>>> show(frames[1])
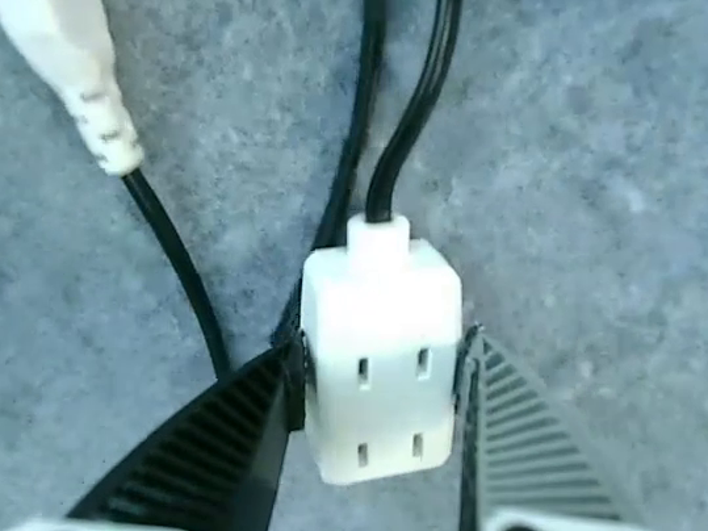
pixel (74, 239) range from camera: 5 inches
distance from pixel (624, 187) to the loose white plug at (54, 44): 4 inches
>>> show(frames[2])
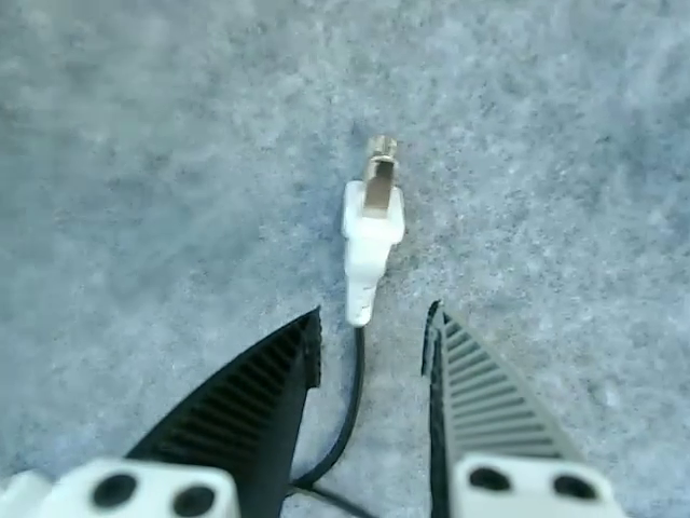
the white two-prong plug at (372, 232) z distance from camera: 5 inches
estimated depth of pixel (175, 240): 6 inches
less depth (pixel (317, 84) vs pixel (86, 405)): pixel (317, 84)
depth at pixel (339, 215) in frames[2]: 6 inches
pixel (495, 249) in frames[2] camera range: 6 inches
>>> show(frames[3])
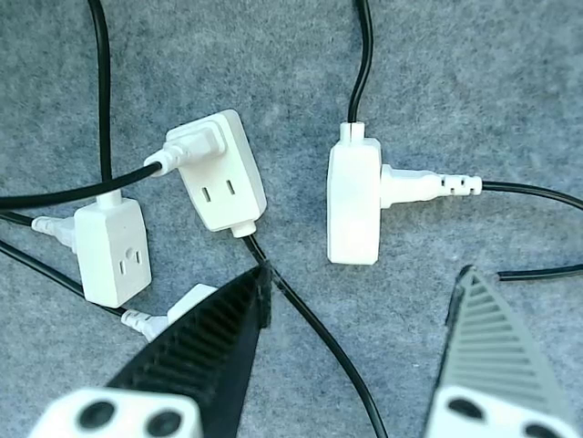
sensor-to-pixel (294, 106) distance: 7 inches
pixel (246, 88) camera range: 7 inches
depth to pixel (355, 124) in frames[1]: 5 inches
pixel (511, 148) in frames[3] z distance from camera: 7 inches
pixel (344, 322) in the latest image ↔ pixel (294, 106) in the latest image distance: 4 inches
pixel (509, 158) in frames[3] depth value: 7 inches
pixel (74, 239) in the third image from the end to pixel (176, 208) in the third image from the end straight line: 1 inch
